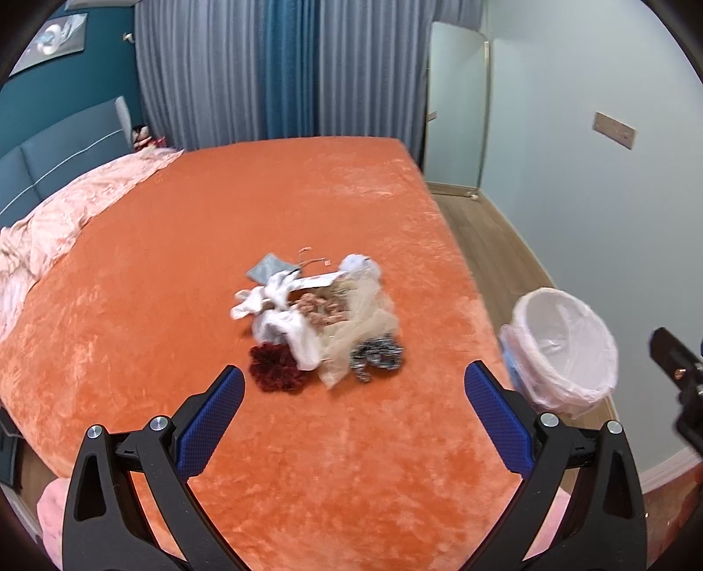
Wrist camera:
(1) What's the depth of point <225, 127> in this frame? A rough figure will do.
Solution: 67 inches
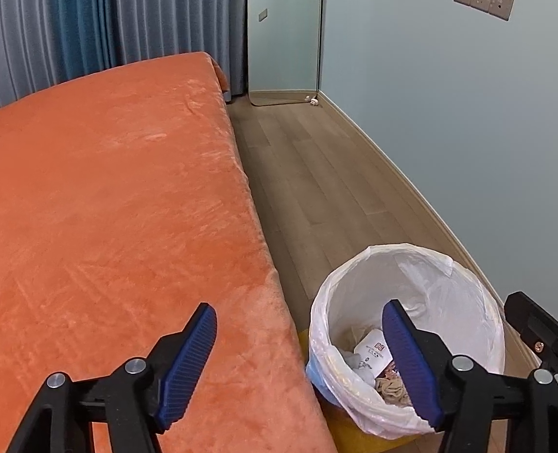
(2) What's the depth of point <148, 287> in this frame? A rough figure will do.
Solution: 15 inches
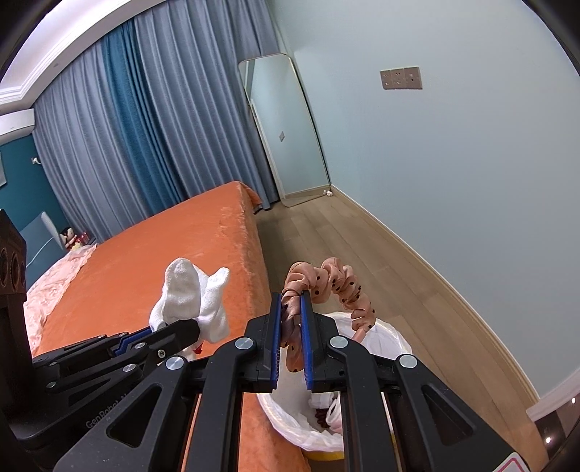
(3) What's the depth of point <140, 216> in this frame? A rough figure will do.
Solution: 73 inches
